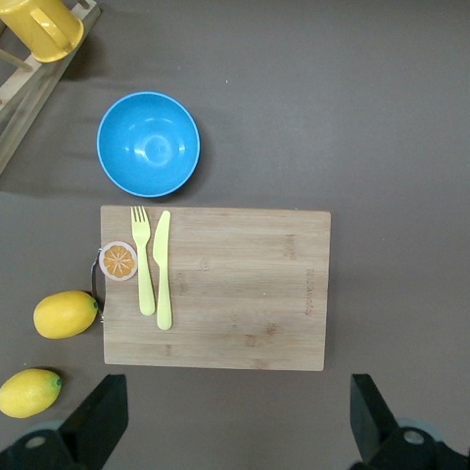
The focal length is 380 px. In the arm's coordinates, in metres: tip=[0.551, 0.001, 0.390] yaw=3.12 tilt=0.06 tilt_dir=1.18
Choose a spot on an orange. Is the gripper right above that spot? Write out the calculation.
Orange: at (117, 257)
Where the gripper would land: (262, 245)
Gap right in the image ≈ -0.207 m
Gap up in the image ≈ -0.013 m
Image right, in the arm's axes = (cos(yaw), sin(yaw)) = (cos(3.12), sin(3.12)) = (-1.000, 0.022)
Image up, in the arm's axes = (-sin(yaw), cos(yaw)) = (-0.022, -1.000)
Move = gap right × image right + gap up × image up = -0.207 × (-1.000, 0.022) + (-0.013) × (-0.022, -1.000) = (0.207, 0.008) m
New position = tip + move = (0.551, 0.001) + (0.207, 0.008) = (0.758, 0.009) m
Length of the move = √(0.207² + 0.008²) = 0.207 m
Lined up (within 0.02 m)? 0.207 ≥ 0.02, so no
